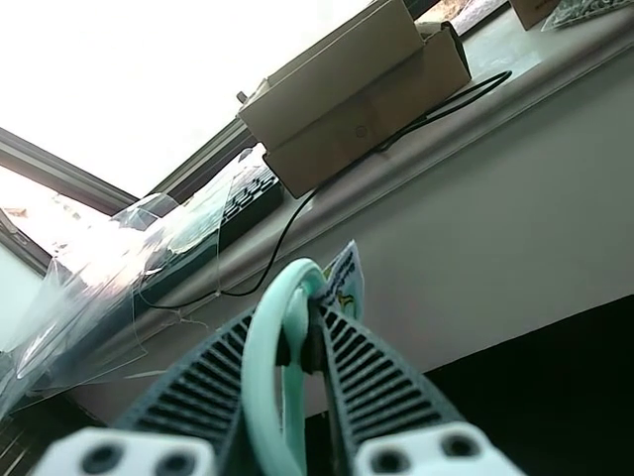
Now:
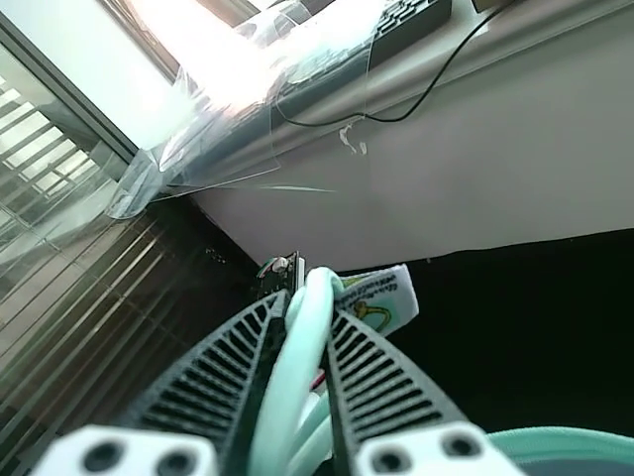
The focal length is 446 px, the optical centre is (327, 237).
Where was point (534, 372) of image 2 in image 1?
out of view
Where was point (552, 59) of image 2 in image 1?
[366, 226]
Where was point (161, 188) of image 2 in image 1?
[26, 394]
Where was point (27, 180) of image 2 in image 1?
out of view
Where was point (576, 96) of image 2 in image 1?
[395, 251]
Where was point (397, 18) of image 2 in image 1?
[239, 205]
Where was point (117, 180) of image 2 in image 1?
out of view
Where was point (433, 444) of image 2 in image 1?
on the gripper
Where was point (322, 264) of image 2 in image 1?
hidden
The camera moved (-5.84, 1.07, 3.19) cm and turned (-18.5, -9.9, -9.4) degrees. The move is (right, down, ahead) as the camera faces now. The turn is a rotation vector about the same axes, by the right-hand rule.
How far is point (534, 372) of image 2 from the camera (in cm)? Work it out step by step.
Same point in image 1: out of view, so can't triangulate
Depth by eye: about 42.7 cm
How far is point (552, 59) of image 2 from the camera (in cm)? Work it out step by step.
Same point in image 1: (366, 226)
Lens distortion: small
With the camera's turn undone = (366, 226) rotated by (18.5, 9.9, 9.4) degrees = (465, 87)
Disparity in x = 465 - 552 = -87 px
Pixels from centre = 465 - 327 = 138 px
Depth = (focal length * move right - pixels from centre * move ahead) / disparity = (446 * (-5.84) - 138 * 3.19) / (-87) = (-2604.64 - 440.22) / (-87) = -3044.86 / (-87) = 35.0 cm
